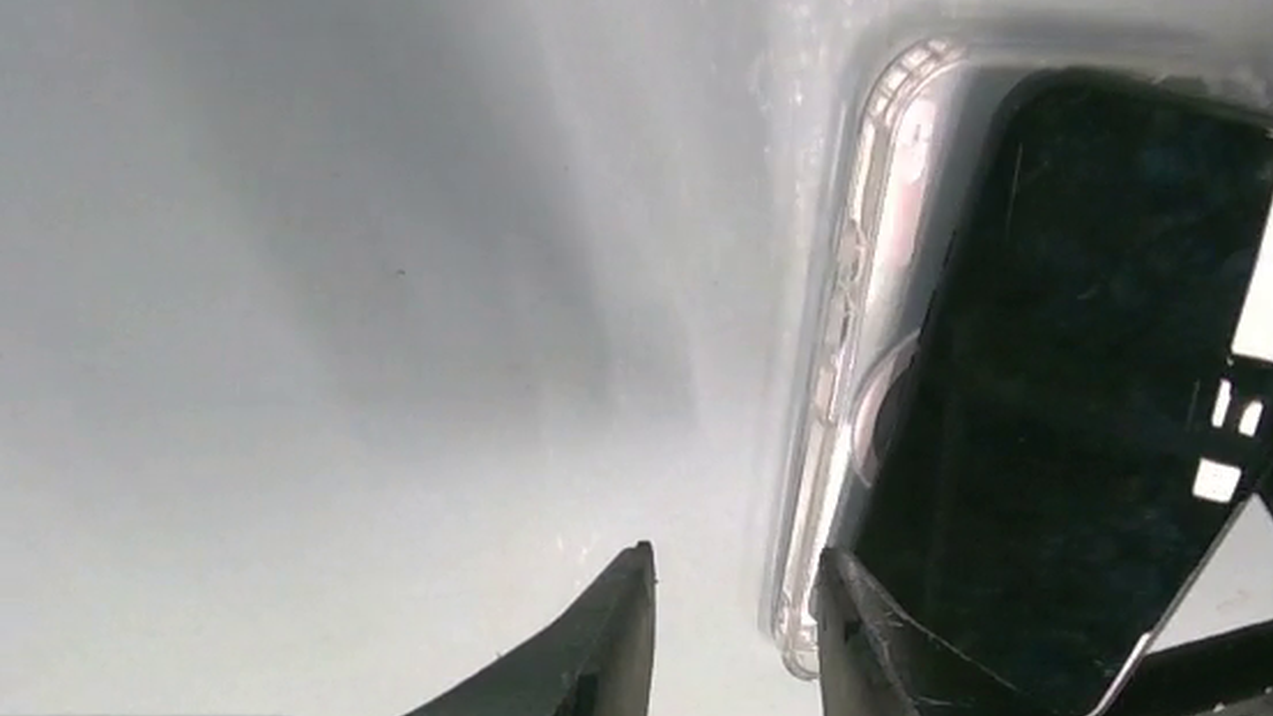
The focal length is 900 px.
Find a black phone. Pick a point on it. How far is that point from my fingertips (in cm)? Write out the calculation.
Where the fingertips would meet: pixel (733, 569), depth ≈ 14.9 cm
Black phone: pixel (1168, 261), depth ≈ 15.2 cm
Ahead = object depth − fingertip depth = 15.2 − 14.9 = 0.3 cm
Right of the fingertips ≈ 7.4 cm
Down from the fingertips ≈ -5.2 cm
Total distance = √(ahead² + right² + down²) = √(0.3² + 7.4² + (-5.2)²) = 9.0 cm
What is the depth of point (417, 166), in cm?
13.5
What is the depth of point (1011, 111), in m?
0.15
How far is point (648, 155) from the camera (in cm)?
14.4
